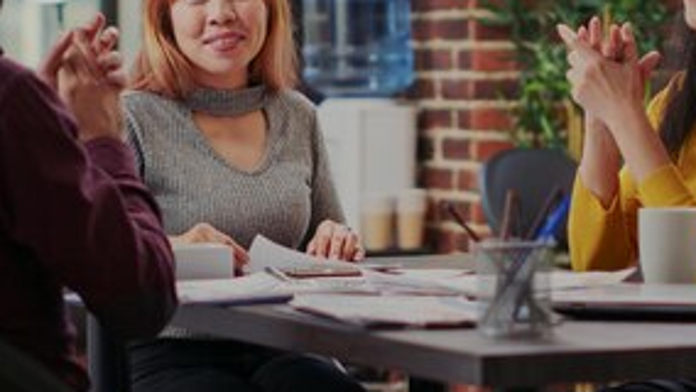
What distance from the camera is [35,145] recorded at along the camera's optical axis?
247cm

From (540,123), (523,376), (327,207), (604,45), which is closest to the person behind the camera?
(523,376)

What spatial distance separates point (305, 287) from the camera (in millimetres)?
2958

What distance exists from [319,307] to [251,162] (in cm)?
107

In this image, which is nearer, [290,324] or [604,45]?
[290,324]

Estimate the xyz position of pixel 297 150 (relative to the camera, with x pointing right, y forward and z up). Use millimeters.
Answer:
(-78, 3807, 70)

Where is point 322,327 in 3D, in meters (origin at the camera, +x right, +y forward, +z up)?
(-0.03, 2.59, -0.14)

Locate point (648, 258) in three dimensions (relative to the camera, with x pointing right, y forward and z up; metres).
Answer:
(0.36, 2.96, -0.08)

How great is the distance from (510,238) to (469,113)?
3673mm

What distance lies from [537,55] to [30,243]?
377 cm

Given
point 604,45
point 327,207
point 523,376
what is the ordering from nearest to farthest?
point 523,376, point 604,45, point 327,207

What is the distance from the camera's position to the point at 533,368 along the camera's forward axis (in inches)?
92.8

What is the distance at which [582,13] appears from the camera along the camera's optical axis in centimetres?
613

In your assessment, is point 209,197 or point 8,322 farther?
point 209,197

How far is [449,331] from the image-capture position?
8.33 ft

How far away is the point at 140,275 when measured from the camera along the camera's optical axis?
2.58 metres

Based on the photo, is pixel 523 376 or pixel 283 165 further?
pixel 283 165

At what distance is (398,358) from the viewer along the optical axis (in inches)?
96.8

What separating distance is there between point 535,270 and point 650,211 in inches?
19.0

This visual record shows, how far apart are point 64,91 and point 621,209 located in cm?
97

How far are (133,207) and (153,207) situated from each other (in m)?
0.03

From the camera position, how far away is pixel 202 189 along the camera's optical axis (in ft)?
12.0

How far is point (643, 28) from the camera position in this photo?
6.14 meters
